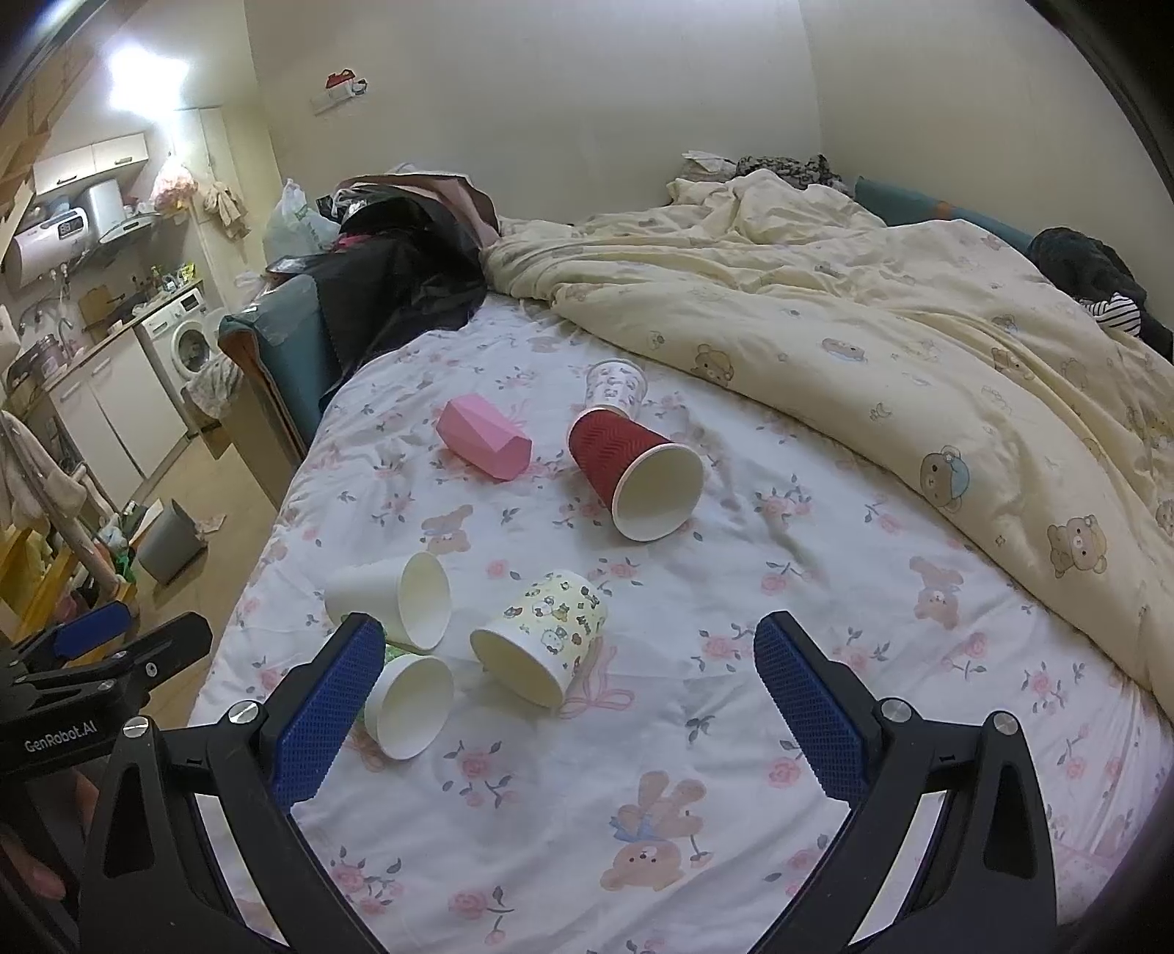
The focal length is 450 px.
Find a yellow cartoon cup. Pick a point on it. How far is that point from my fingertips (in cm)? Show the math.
Where the fingertips would meet: at (572, 612), depth ≈ 12.9 cm
Yellow cartoon cup: at (544, 643), depth ≈ 24.8 cm
Forward = object depth - fingertip depth = 24.8 - 12.9 = 11.9 cm
Right of the fingertips ≈ -1.5 cm
Down from the fingertips ≈ 5.2 cm
Distance = √(forward² + right² + down²) = √(11.9² + (-1.5)² + 5.2²) = 13.1 cm
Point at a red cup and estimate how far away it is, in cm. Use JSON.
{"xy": [635, 474], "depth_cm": 33.8}
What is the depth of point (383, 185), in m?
1.05
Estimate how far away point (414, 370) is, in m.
0.66
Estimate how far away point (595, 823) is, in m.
0.21
